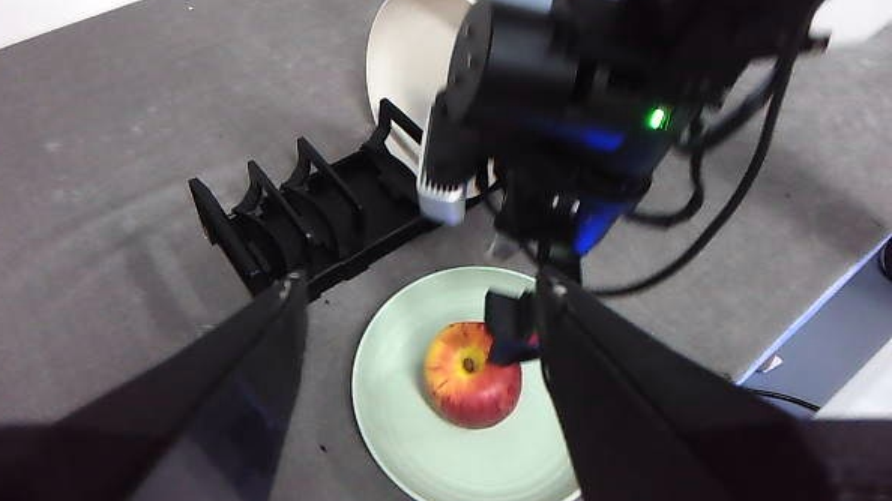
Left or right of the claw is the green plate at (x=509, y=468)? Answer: right
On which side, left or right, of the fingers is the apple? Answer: right
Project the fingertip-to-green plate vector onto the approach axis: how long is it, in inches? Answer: 10.7
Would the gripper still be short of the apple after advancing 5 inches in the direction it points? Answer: Yep
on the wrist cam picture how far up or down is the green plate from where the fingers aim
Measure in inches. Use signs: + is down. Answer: 12.1
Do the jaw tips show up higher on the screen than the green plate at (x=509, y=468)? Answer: Yep
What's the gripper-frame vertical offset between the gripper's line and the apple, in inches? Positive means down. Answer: 9.8
